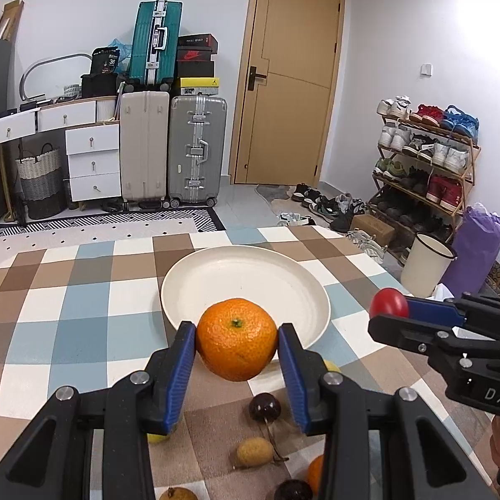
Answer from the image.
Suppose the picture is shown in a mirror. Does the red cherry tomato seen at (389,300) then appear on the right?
no
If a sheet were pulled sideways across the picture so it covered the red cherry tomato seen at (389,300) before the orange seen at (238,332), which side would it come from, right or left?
right
